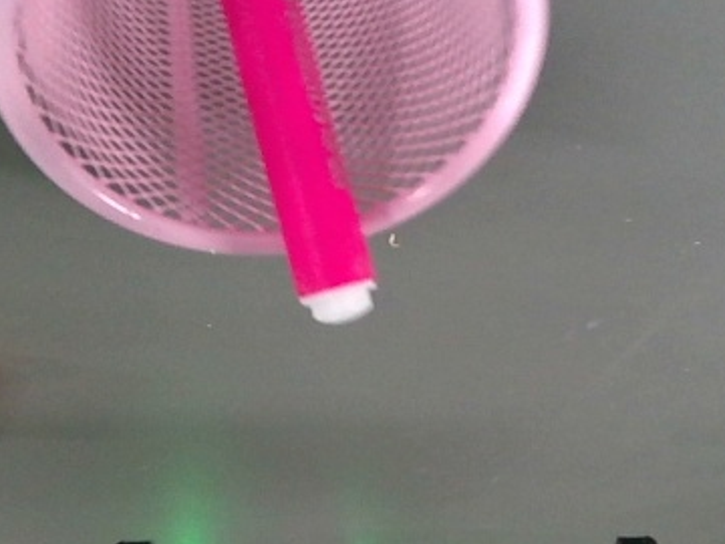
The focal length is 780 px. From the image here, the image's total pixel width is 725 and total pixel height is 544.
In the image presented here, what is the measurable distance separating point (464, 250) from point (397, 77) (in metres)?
0.17

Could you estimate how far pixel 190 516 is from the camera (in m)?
0.50

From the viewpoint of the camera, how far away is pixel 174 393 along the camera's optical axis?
384 millimetres

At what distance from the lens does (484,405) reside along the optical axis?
1.508ft

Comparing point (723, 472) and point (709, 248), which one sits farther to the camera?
point (723, 472)

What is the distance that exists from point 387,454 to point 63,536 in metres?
0.20

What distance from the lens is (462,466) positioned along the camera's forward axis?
525 millimetres

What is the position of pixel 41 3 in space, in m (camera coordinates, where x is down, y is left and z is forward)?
(-0.042, 0.050, 0.129)

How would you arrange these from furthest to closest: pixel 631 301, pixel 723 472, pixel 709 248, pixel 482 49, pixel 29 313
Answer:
pixel 723 472 → pixel 631 301 → pixel 709 248 → pixel 29 313 → pixel 482 49

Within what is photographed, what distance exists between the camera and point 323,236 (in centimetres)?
15.1

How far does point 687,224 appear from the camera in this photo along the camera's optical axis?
354 millimetres

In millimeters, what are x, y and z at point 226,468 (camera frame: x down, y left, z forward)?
(114, 78, 457)

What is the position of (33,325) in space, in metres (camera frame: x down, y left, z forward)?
(0.022, 0.131, 0.325)

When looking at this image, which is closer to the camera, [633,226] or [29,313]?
[29,313]

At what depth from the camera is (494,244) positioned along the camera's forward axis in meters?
0.34

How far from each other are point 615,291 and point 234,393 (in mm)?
198

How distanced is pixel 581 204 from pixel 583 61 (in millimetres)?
77

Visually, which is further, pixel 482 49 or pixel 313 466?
pixel 313 466

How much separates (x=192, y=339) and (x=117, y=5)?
0.19 metres

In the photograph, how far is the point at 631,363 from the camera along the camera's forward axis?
455mm

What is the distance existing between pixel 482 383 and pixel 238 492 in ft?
0.55

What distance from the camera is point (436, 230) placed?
324 millimetres

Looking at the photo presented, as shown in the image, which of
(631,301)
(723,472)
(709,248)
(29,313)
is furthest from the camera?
(723,472)
